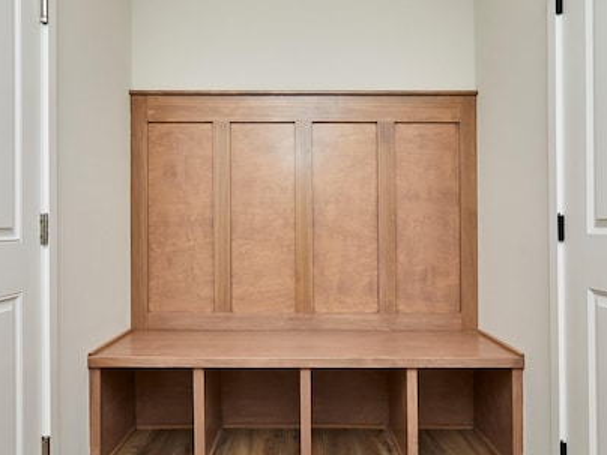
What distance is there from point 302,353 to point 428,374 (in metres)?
0.86

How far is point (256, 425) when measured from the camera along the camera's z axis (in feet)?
8.80

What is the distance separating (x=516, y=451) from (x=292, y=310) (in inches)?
48.1

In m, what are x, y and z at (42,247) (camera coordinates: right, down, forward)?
(-0.90, 0.07, 1.76)

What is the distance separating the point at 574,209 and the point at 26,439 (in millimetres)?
1968

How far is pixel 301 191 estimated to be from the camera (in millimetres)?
2708

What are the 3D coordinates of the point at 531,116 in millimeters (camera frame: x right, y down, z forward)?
(911, -445, 2038)

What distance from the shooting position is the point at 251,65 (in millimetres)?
2703

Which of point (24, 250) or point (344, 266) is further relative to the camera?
point (344, 266)

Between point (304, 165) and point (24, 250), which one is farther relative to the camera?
point (304, 165)

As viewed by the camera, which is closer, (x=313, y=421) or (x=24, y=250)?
(x=24, y=250)

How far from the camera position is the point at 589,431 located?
5.40 feet

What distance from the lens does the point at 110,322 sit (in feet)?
7.91

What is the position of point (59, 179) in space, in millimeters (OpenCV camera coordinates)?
(-901, -177, 1884)

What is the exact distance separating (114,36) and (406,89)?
148 centimetres

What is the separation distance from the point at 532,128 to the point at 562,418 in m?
1.09

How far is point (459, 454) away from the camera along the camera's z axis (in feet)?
7.76

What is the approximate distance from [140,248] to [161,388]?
0.75 metres

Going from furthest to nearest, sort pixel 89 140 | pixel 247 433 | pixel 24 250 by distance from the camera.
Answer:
pixel 247 433 → pixel 89 140 → pixel 24 250

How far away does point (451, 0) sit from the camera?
2710 mm

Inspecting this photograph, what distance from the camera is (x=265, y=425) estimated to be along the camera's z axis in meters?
2.68

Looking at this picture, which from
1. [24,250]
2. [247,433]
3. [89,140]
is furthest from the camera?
[247,433]

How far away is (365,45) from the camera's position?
2705mm
